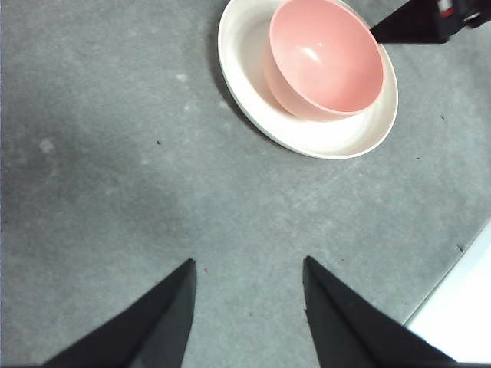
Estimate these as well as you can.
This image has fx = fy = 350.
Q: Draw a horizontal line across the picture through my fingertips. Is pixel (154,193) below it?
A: No
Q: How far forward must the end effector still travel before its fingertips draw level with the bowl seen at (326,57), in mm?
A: Around 291mm
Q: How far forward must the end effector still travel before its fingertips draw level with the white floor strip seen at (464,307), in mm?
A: Around 184mm
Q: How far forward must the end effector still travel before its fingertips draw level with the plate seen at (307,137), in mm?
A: Around 230mm
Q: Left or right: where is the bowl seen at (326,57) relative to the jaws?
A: Right
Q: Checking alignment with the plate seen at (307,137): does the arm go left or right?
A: Right
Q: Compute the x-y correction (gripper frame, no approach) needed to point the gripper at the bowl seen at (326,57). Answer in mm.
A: Right 79mm and up 67mm
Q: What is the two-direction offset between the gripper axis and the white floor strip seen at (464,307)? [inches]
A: Right 8in and down 7in
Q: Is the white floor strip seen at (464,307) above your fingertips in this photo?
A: No
